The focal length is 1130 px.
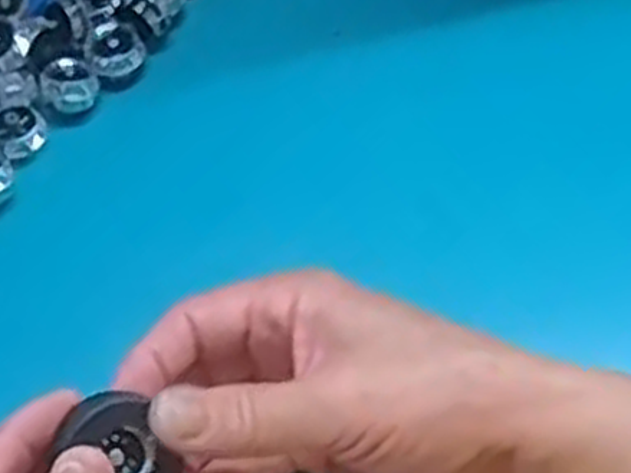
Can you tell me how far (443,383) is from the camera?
0.326 m

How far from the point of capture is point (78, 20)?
0.487 meters

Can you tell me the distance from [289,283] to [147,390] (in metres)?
0.056

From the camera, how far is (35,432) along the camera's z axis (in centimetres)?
32.3

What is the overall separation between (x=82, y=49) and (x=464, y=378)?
0.241 metres

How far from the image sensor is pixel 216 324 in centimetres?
35.6

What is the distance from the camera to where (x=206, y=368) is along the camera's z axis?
0.369 meters

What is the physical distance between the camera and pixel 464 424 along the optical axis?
1.069 ft

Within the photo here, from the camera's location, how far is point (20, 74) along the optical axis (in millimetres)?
465

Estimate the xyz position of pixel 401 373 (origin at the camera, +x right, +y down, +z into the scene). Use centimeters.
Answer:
(2.4, 3.9, 32.8)

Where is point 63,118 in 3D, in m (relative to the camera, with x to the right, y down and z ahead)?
(-0.106, -0.050, 0.471)

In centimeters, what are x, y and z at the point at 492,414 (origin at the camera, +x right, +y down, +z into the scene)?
(4.9, 5.1, 32.7)

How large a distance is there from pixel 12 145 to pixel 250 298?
6.09 inches

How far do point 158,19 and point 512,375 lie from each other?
0.244 meters

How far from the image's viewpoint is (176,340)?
35.4cm

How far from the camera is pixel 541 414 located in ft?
1.081
